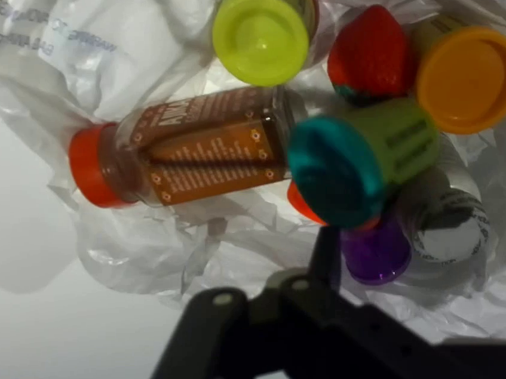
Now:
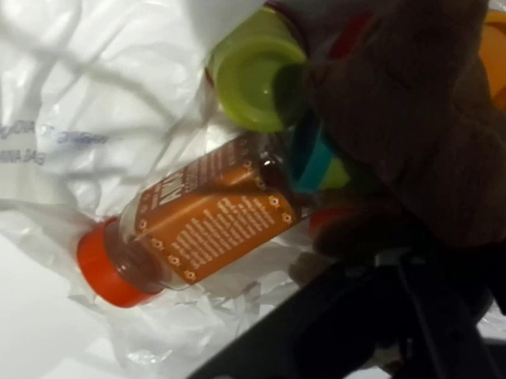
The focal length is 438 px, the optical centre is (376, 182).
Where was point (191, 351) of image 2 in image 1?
[146, 263]
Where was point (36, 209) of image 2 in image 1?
[31, 94]
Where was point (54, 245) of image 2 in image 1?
[44, 132]
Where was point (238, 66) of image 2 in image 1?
[243, 11]
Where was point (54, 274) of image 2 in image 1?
[45, 160]
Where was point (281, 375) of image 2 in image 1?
on the gripper
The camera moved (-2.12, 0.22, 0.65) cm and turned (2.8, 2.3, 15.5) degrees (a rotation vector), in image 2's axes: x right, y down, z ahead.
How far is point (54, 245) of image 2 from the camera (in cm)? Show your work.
Same point in image 1: (44, 132)
Lens distortion: small
With the camera's turn undone = (44, 132) rotated by (-2.8, -2.3, -15.5) degrees = (17, 248)
Disparity in x = 17 − 54 = -37 px
Pixels from centre = 17 − 376 = -359 px
Depth = (focal length × move right − pixels from centre × move ahead) ÷ disparity = (438 × (-2.12) − (-359) × 0.65) ÷ (-37) = (-928.56 − (-233.35)) ÷ (-37) = -695.21 ÷ (-37) = 18.8 cm
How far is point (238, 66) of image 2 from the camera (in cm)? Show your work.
Same point in image 1: (243, 11)
Lens distortion: small
With the camera's turn undone = (243, 11) rotated by (-2.8, -2.3, -15.5) degrees = (188, 76)
Disparity in x = 188 − 238 = -50 px
Pixels from centre = 188 − 376 = -188 px
Depth = (focal length × move right − pixels from centre × move ahead) ÷ disparity = (438 × (-2.12) − (-188) × 0.65) ÷ (-50) = (-928.56 − (-122.2)) ÷ (-50) = -806.36 ÷ (-50) = 16.1 cm
